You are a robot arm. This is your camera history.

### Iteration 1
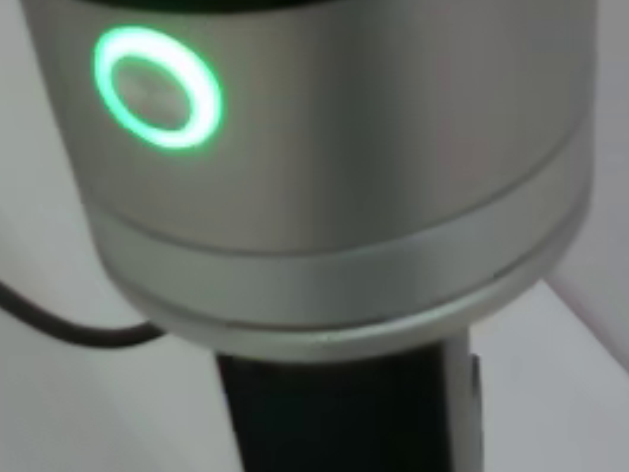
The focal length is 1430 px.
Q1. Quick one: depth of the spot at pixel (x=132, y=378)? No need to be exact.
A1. About 45 cm.

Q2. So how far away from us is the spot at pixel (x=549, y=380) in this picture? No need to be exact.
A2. About 53 cm.

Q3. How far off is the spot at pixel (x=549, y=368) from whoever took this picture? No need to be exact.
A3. About 53 cm.

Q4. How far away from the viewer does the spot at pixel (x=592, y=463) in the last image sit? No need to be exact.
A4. About 50 cm.


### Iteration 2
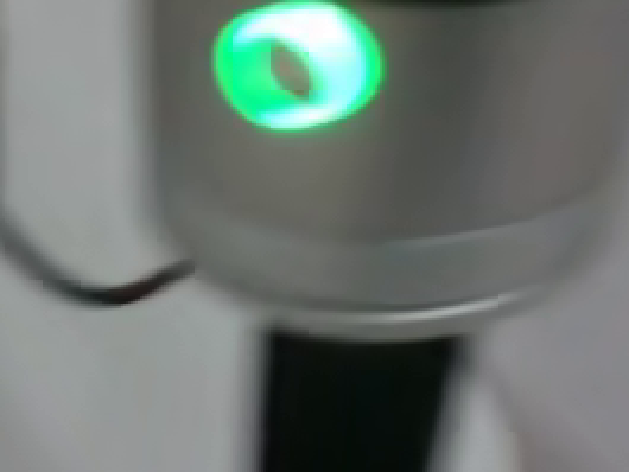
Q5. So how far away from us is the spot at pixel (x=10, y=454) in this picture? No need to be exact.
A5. About 43 cm.

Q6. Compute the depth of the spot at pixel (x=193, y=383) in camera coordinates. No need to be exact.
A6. About 49 cm.

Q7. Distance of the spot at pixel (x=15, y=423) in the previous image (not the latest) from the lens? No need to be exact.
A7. About 42 cm.


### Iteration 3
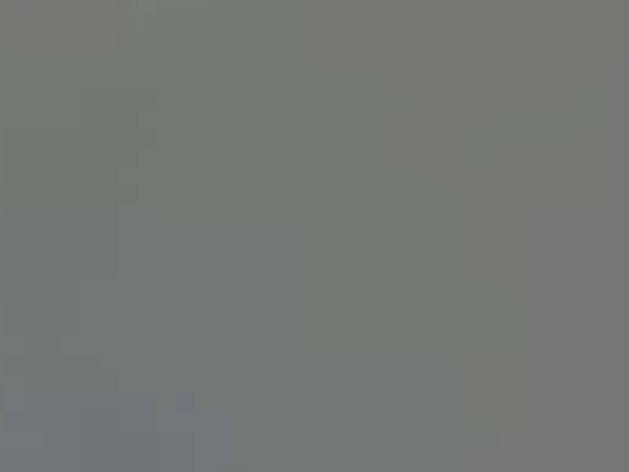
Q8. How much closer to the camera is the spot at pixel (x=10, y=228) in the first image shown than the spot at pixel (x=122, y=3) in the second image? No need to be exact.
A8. 14 cm.

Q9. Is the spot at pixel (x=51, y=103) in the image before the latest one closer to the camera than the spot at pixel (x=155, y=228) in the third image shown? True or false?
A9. False.

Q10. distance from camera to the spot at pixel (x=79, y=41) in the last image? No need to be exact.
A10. About 37 cm.

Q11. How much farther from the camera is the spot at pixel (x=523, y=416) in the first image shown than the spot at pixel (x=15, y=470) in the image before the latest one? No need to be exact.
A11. 8 cm.

